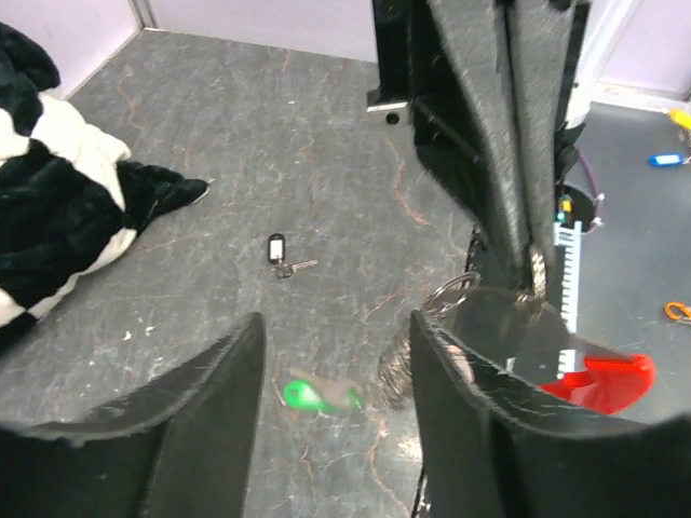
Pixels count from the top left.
point 57,203 distance from viewpoint: 0.485 m
point 409,287 z-depth: 0.557 m
camera-to-point 282,222 distance: 0.620 m
point 111,269 camera distance: 0.580 m
